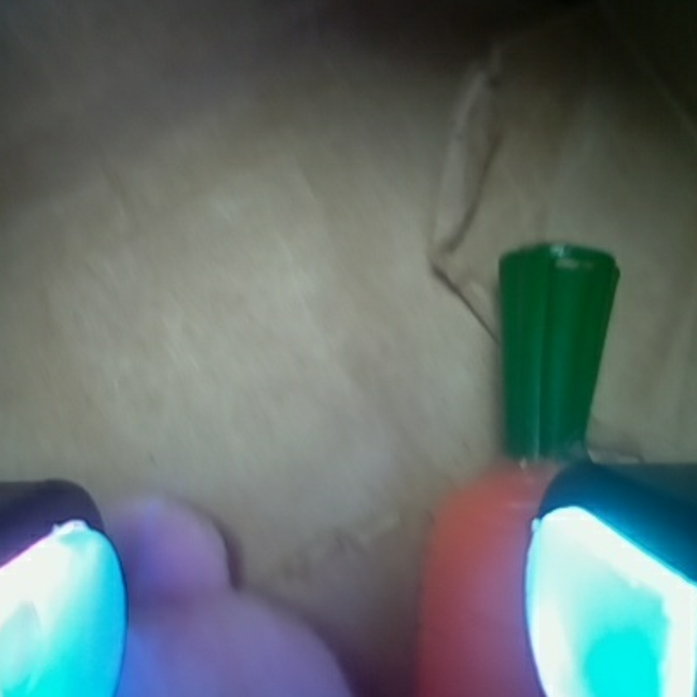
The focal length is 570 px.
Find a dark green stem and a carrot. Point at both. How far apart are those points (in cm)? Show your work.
Dark green stem: at (557, 349), depth ≈ 9.1 cm
Carrot: at (481, 587), depth ≈ 8.6 cm
Offset across the image ≈ 3.9 cm
Depth offset = 9.1 − 8.6 = 0.5 cm
Total distance = √(offset across the image² + depth offset²) = √(3.9² + 0.5²) = 3.9 cm
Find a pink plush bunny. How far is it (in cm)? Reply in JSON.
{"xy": [215, 624], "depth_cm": 8.5}
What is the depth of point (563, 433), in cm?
9.0
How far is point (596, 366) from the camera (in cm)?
9.2
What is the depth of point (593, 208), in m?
0.10
